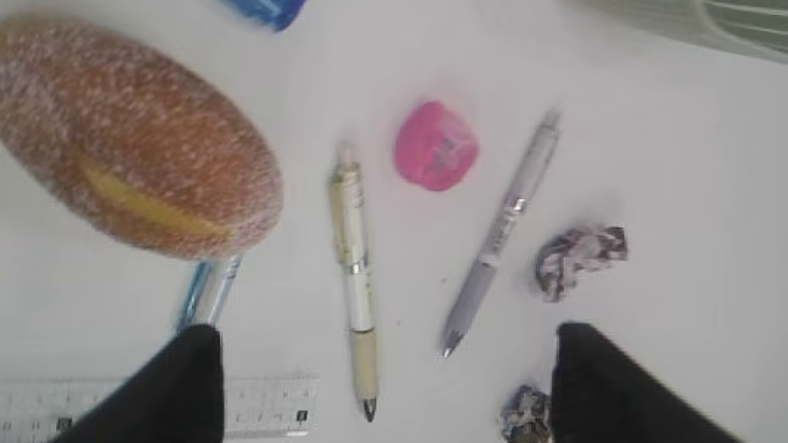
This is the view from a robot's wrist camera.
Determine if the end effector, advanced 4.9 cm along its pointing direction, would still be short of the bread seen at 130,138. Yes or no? Yes.
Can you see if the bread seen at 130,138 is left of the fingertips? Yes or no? Yes.
